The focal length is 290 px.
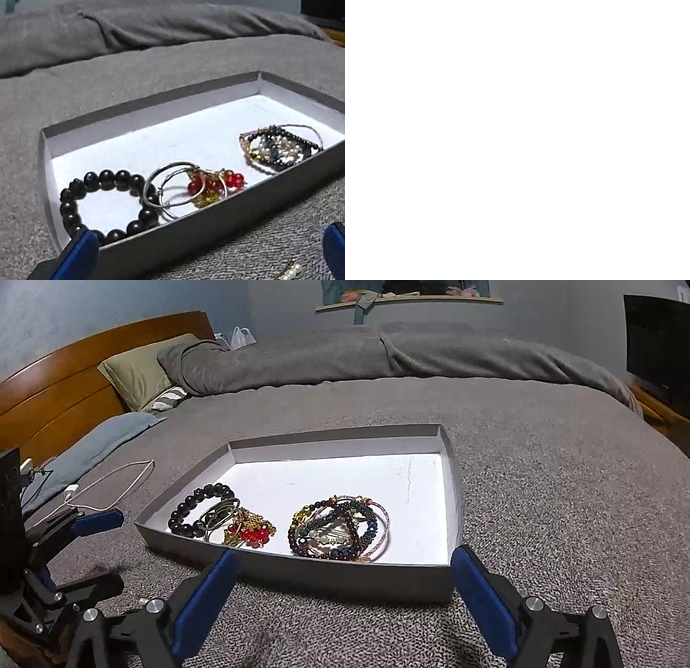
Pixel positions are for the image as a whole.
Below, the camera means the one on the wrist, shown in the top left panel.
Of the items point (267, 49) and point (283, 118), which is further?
point (267, 49)

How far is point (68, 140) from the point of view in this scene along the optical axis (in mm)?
300

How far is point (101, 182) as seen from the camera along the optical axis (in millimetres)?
240

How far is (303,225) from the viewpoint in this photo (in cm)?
17.7

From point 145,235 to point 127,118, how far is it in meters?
0.196

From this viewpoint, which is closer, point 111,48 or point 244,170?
point 244,170

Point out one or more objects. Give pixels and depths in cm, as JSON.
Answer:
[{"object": "tray", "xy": [311, 102], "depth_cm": 31.8}]

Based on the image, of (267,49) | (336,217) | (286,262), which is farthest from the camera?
(267,49)

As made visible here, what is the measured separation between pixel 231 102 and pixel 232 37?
1.731ft

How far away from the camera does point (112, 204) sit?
8.79 inches

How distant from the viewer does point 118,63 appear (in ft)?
2.084

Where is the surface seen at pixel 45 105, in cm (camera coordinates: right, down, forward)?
(-21.1, -5.8, 44.8)

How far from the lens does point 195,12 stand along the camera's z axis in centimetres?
80.5

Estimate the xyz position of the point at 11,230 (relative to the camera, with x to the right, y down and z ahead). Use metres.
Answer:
(-0.133, 0.071, 0.203)

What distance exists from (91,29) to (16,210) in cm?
61.7

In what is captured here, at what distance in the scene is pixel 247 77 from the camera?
37.8 cm

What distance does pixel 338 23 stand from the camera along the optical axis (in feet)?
4.457

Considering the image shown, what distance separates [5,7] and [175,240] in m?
2.317
